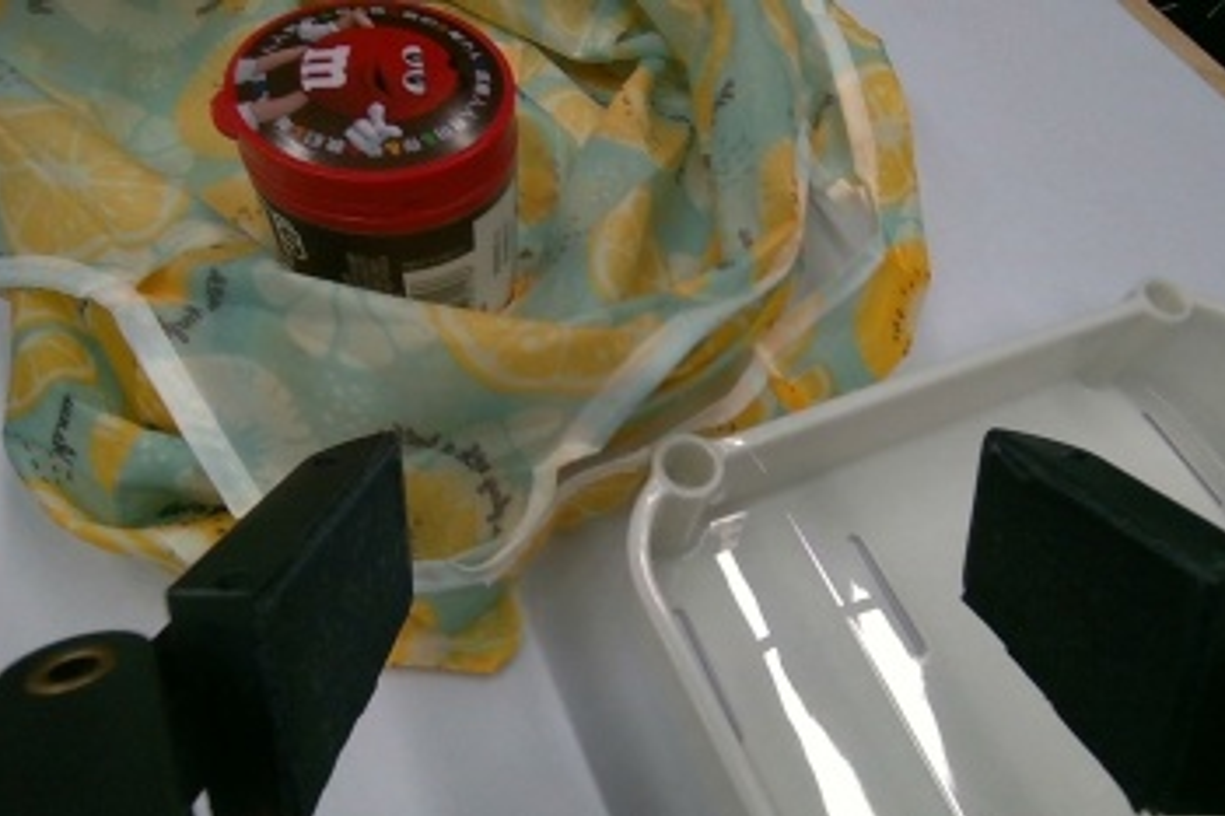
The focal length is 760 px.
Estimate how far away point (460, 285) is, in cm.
18.6
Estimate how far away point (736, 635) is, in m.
0.194
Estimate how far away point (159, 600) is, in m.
0.179
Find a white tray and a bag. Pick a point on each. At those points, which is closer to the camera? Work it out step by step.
White tray: pixel (876, 726), depth: about 18.8 cm
Bag: pixel (197, 362), depth: about 15.8 cm
Compare the depths: 15.8 < 18.8
Closer: bag
